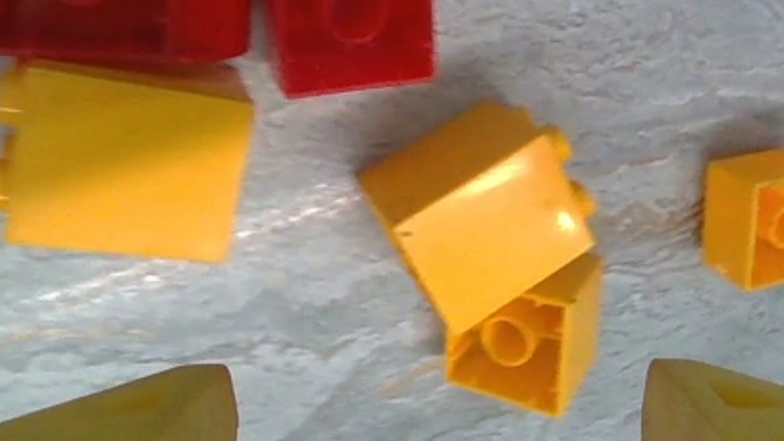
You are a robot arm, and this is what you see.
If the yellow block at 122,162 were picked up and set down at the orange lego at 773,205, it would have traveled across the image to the right.
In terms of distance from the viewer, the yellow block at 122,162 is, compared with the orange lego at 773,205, closer.
